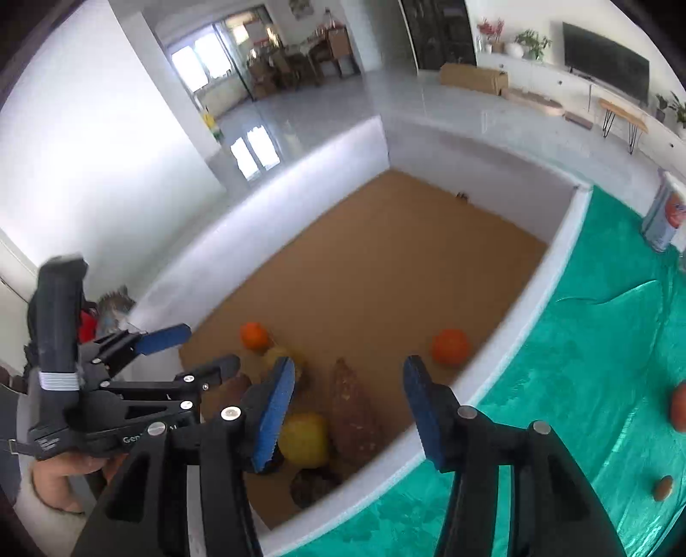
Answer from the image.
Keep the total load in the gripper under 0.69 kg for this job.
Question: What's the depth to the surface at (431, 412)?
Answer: about 8.0 cm

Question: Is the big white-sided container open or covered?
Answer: It is open at the top, so its contents can be seen.

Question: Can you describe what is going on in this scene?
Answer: Black gripper fingers with blue pads reach over a large white-sided box holding several pieces of produce, and a hand is visible at the left beside another black gripper. The box sits next to a shiny green covering with a few items on it. Behind is a bright room with a glossy floor, a television and a dining area.

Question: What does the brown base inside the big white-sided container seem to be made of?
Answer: Probably cardboard

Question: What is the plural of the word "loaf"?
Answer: Loaves

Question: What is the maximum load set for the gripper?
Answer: The load must stay under 0.69 kg.

